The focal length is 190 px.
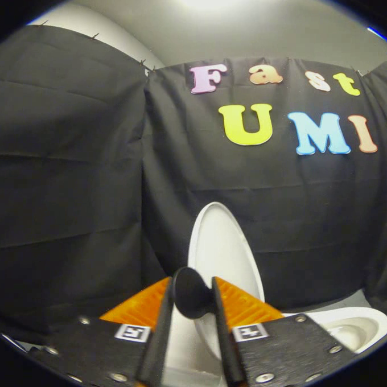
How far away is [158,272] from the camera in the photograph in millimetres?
1033

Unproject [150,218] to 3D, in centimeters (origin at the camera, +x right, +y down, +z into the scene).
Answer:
(-25.3, 16.8, 105.3)

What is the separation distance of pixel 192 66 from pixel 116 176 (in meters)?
1.086

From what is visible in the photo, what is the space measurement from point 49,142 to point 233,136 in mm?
937

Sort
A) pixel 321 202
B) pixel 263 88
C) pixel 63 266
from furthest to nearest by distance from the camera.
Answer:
pixel 263 88
pixel 321 202
pixel 63 266

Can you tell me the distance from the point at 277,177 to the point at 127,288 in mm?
1067

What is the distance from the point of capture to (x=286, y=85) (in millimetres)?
928

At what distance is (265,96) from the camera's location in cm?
96.8

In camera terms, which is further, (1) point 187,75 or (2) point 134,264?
(1) point 187,75

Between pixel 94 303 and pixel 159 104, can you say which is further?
pixel 159 104

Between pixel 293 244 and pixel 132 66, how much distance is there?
1698mm

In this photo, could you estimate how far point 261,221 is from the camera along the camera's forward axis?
0.942 m

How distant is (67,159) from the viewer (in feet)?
2.156

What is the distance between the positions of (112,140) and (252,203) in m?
0.835

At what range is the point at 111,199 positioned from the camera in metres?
0.855

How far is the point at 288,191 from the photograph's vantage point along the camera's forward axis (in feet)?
3.007

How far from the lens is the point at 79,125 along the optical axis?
69.7 centimetres

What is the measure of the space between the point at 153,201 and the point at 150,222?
13.9cm

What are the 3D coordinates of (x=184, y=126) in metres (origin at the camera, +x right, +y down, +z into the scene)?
(-0.053, -0.466, 1.067)

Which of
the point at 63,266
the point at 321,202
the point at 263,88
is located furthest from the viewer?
the point at 263,88

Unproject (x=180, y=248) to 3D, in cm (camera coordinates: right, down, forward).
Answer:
(-7.3, 35.7, 101.5)

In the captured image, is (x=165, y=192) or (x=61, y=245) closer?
(x=61, y=245)

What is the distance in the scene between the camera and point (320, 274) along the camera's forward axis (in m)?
0.831
